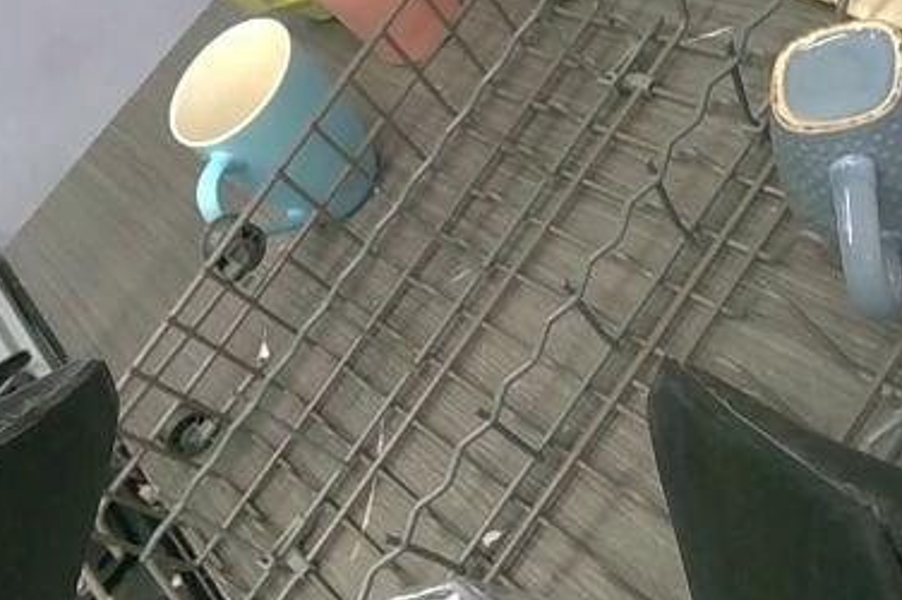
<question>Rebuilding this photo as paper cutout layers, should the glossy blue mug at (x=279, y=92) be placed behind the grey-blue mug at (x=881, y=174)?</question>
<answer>yes</answer>
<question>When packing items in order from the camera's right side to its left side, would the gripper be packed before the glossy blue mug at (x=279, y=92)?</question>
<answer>yes</answer>
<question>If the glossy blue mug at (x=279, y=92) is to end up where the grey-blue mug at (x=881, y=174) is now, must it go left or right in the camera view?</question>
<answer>right</answer>
